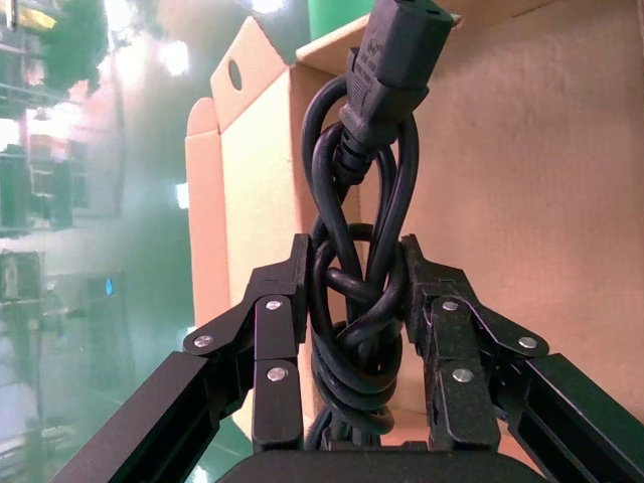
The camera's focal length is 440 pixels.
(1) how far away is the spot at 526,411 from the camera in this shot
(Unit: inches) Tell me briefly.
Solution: 4.1 inches from the camera.
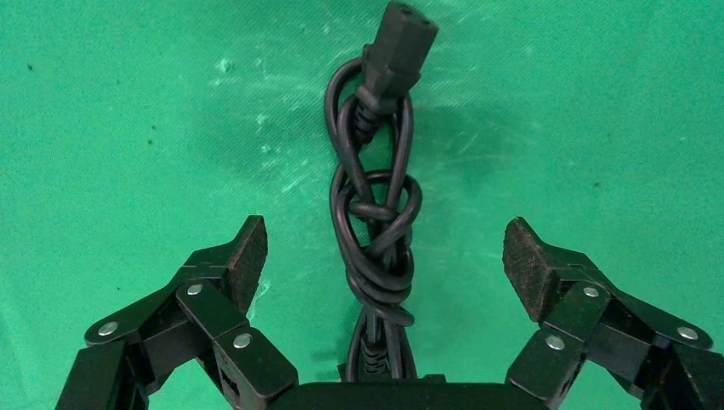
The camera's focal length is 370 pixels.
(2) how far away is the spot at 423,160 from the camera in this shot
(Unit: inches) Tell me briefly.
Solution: 7.2 inches from the camera.
